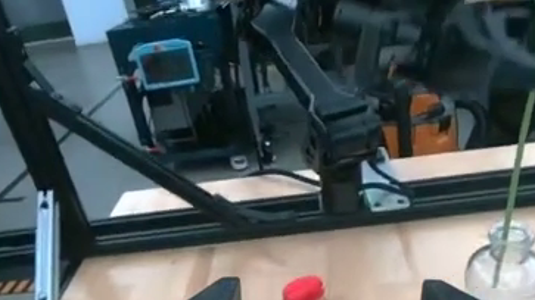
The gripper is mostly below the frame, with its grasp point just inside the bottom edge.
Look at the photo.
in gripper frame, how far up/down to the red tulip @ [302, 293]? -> 18.9 centimetres down
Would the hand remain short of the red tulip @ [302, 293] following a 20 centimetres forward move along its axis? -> Yes
